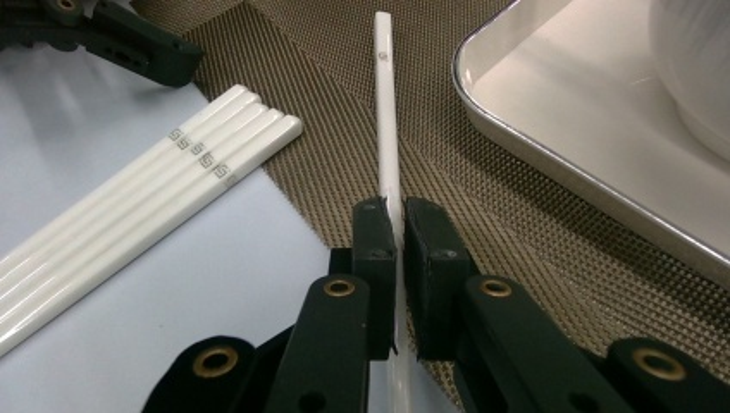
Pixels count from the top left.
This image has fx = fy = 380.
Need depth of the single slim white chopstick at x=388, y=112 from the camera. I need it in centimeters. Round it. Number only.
14
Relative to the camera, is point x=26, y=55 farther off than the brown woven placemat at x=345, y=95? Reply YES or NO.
YES
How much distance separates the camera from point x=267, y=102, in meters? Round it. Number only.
0.16
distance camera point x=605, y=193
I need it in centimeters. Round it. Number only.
11
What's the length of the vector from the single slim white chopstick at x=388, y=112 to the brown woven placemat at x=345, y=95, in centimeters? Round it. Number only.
3
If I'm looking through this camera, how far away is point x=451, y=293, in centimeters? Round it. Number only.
7
